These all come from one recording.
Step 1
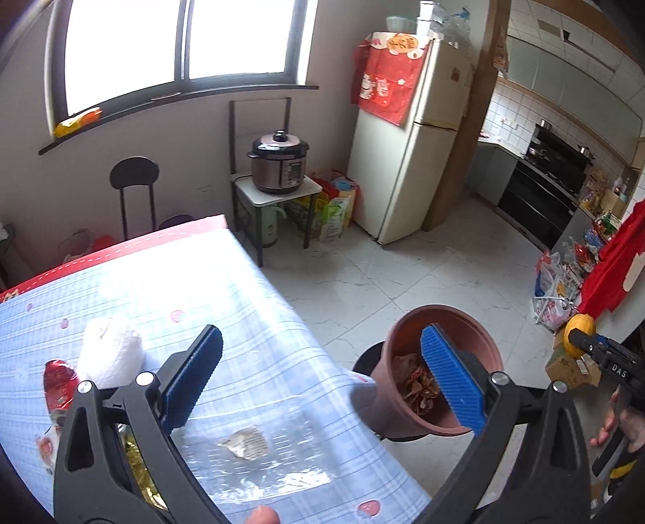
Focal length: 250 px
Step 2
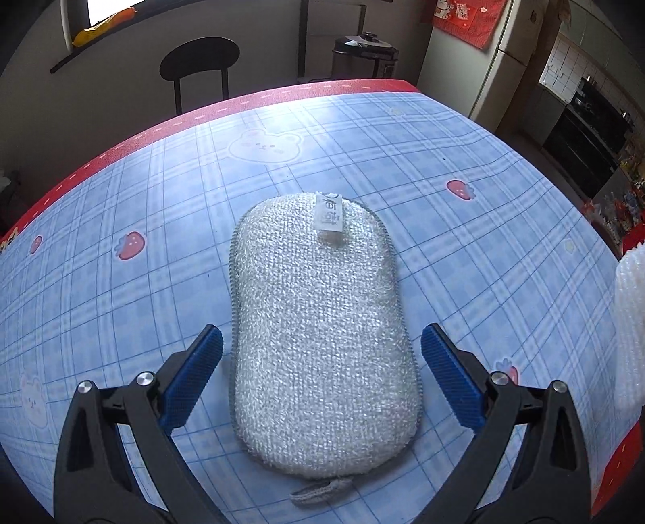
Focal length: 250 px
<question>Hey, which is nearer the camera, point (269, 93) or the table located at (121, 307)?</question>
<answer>table located at (121, 307)</answer>
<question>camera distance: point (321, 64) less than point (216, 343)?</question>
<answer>No</answer>
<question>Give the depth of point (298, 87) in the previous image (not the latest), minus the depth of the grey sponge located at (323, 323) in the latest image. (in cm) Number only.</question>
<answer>107.1</answer>
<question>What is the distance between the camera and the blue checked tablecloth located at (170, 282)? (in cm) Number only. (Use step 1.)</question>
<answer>37.5</answer>
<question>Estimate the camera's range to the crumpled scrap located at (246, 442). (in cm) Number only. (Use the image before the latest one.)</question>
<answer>21.3</answer>
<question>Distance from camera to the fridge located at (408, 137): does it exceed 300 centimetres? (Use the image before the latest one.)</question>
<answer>No</answer>
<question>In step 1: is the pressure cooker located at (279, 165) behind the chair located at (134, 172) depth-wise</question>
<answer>Yes</answer>
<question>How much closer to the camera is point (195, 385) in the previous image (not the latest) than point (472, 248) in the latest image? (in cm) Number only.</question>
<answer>8.2</answer>
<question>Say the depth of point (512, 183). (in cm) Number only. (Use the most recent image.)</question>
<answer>20.3</answer>
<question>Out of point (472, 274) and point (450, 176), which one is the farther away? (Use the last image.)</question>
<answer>point (450, 176)</answer>
